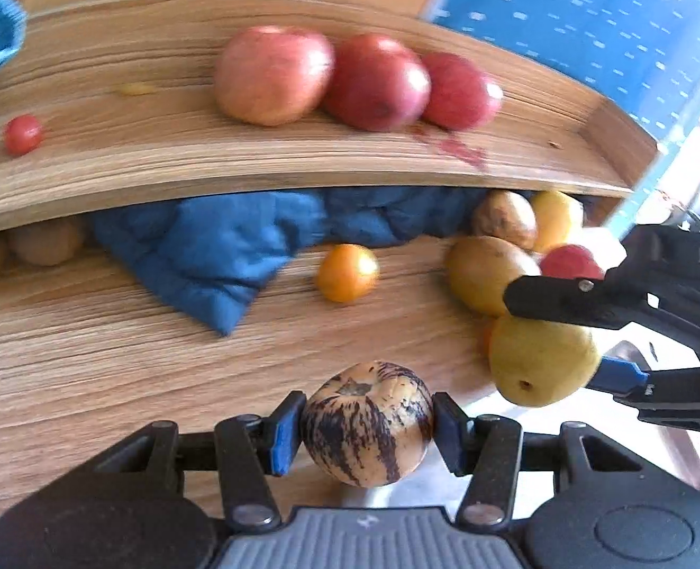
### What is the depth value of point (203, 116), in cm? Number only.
20.6

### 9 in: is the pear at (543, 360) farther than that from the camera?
No.

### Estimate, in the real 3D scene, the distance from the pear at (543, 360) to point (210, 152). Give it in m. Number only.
0.190

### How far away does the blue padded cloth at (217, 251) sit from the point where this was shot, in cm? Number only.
19.3

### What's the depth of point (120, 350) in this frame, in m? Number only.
0.176

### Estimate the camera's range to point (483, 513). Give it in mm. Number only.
58

